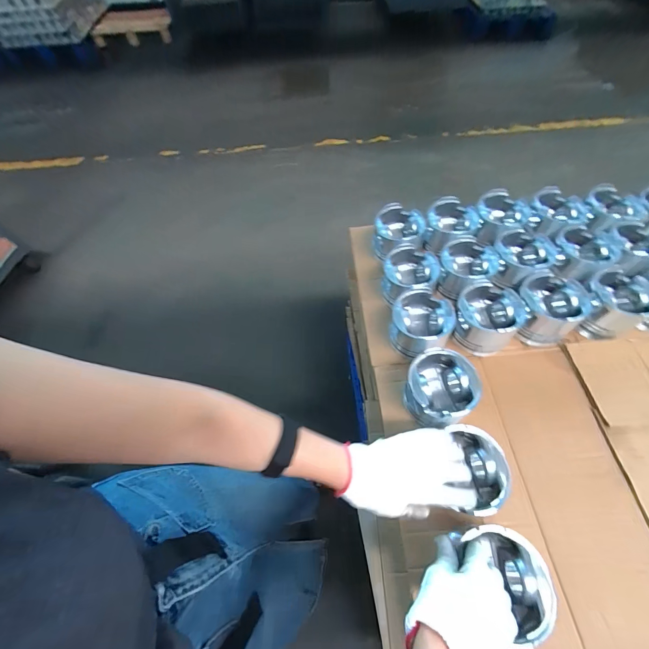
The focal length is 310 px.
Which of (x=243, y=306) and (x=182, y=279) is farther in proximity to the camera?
(x=182, y=279)

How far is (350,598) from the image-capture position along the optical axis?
1.112m

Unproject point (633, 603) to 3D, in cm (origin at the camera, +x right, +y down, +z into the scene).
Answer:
(40.9, 36.9, 41.3)

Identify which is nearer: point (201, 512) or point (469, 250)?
point (201, 512)

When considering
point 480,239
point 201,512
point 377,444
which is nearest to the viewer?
point 377,444

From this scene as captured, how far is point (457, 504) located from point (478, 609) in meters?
0.100

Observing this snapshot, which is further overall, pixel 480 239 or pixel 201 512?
pixel 480 239

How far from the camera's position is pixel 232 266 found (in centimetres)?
216.7

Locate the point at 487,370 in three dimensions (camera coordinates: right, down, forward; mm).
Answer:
(315, 89, 601)

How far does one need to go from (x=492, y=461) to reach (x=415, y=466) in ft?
0.442

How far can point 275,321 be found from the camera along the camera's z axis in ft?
6.380

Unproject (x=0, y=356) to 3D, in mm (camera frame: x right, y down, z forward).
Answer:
(-208, 20, 200)

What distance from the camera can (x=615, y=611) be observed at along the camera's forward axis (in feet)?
1.352

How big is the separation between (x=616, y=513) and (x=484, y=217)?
0.571m

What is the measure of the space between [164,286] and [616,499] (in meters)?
2.460

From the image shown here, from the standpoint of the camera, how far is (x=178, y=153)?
240.7 centimetres

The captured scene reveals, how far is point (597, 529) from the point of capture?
45.7cm

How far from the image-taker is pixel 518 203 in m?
0.703

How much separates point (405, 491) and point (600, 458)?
0.361m

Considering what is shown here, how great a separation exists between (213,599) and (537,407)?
0.575 meters

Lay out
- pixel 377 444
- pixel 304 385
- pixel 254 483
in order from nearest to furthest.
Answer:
pixel 377 444 → pixel 254 483 → pixel 304 385

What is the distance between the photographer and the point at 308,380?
76.19 inches

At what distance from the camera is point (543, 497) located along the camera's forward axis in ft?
1.627
